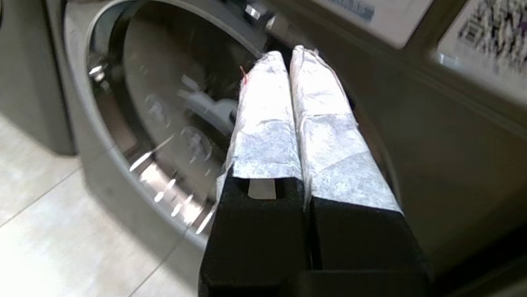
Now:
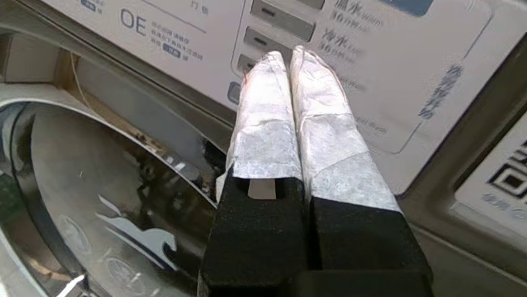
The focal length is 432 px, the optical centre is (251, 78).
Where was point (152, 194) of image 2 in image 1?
[227, 70]
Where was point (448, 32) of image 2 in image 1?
out of view
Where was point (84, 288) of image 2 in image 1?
[153, 161]
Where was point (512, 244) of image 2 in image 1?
[470, 80]
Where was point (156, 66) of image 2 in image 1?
out of view
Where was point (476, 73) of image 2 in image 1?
out of view
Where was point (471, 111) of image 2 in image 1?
out of view
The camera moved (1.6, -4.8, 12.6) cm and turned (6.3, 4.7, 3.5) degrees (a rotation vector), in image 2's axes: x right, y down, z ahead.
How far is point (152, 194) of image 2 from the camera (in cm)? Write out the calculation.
Same point in image 1: (227, 70)
Lens distortion: small
Without the rotation = (227, 70) rotated by (-6.3, -4.7, -3.5) degrees = (192, 120)
Shift in y = 120 − 194 = -74 px
Pixels from centre = 120 − 78 = 42 px
Depth = (focal length × move down − pixels from centre × move ahead) / shift = (432 × (-4.8) − 42 × 12.6) / (-74) = (-2073.6 − 529.2) / (-74) = -2602.8 / (-74) = 35.2 cm
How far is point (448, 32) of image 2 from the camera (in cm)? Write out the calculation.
Same point in image 1: out of view, so can't triangulate
Depth by eye ≈ 14.9 cm
